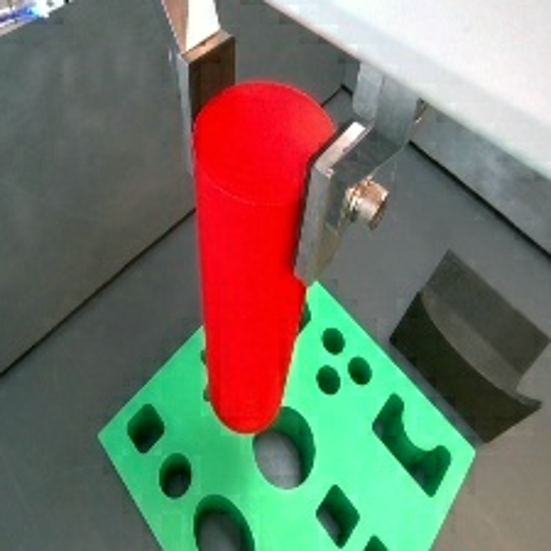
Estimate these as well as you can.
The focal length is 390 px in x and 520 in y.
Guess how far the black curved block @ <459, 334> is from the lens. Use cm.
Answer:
It's roughly 42.7cm from the lens.
